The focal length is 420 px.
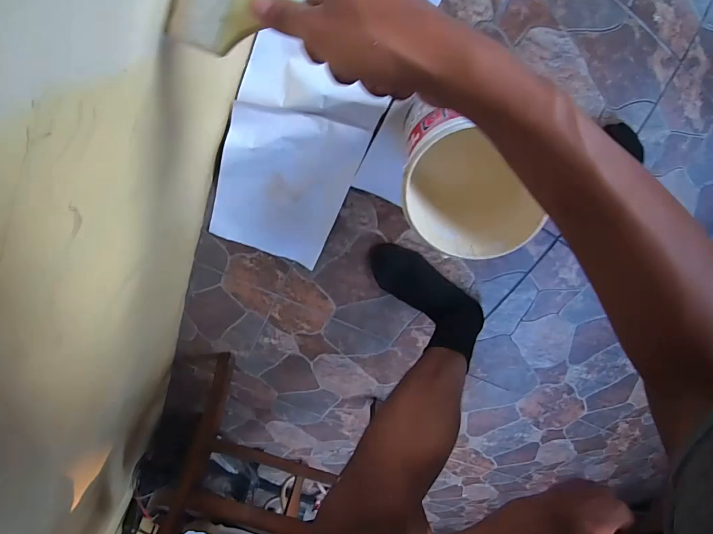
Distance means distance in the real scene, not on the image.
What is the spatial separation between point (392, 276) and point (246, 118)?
1.192ft

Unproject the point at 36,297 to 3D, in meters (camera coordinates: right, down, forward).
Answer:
(-0.232, 0.019, 0.240)

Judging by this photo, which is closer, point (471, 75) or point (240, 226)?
point (471, 75)

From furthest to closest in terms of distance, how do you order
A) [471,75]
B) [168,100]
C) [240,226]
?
[240,226] > [168,100] > [471,75]

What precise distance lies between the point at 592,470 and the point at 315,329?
4.044 ft

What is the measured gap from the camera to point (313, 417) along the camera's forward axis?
1.165 metres

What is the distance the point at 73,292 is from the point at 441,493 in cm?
158.4

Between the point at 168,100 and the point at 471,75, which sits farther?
the point at 168,100

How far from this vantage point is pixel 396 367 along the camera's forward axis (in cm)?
95.5

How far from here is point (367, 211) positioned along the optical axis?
70.7 cm

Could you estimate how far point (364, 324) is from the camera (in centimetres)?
89.5

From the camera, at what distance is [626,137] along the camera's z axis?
0.549 m

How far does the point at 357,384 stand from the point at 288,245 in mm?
452

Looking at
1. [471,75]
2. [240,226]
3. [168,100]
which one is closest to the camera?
[471,75]

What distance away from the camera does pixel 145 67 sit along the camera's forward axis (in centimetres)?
26.6

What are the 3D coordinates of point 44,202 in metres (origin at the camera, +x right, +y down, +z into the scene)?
(-0.193, -0.045, 0.208)

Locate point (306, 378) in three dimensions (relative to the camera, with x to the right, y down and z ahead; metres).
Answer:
(-0.122, 0.283, 1.037)

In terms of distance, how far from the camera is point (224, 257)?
2.647 ft

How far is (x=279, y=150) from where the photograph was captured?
0.630 m

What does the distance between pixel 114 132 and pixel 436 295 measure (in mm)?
594

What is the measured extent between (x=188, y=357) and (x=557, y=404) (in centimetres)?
103.5

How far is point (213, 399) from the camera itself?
2.942 ft
